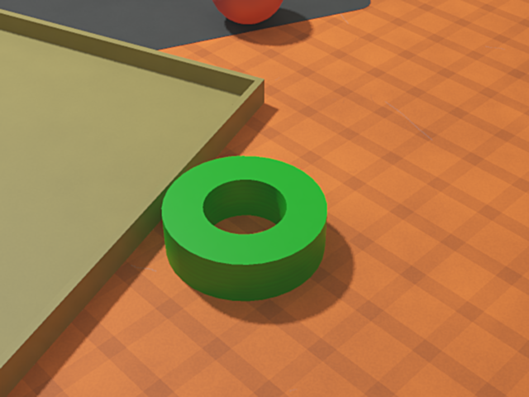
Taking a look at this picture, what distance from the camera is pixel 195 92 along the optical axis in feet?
1.294

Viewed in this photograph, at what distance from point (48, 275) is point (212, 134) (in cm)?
9.5

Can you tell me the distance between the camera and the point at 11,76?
40.5 centimetres

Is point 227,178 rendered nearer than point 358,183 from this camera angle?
Yes

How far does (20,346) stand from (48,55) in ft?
0.671

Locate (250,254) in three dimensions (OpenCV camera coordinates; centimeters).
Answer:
(-0.5, 2.0, 28.6)

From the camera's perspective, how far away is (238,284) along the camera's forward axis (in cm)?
28.9

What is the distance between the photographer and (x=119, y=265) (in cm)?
30.6

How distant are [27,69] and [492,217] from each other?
0.785 ft

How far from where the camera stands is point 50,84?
39.9cm

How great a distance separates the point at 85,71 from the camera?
409mm

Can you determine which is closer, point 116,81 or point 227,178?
point 227,178

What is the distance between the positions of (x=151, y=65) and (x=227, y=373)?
19.2cm

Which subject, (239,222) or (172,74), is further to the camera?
(172,74)

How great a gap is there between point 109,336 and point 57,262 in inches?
1.61

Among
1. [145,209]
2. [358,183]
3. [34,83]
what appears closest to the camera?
[145,209]

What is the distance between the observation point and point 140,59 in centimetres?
40.9

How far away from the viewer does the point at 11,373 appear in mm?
260

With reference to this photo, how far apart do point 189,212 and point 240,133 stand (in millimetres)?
81

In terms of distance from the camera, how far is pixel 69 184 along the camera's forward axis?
340mm

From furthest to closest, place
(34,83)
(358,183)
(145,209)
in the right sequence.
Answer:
(34,83), (358,183), (145,209)

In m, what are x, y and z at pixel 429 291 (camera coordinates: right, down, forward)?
(0.061, 0.034, 0.299)

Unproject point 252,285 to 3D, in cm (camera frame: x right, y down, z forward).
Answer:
(-0.4, 3.1, 28.9)
